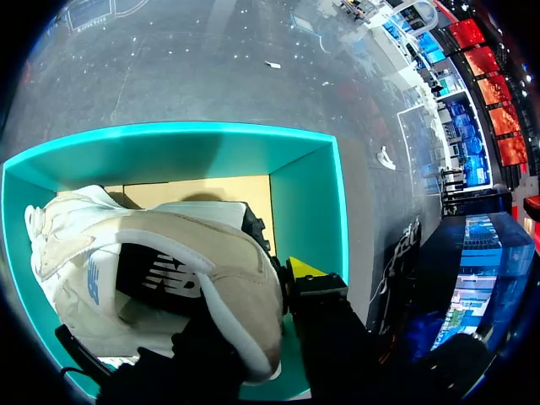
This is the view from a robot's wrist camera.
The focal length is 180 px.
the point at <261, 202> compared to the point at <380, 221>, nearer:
point at <261, 202>
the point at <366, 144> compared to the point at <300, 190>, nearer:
point at <300, 190>
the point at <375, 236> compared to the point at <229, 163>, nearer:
point at <229, 163>
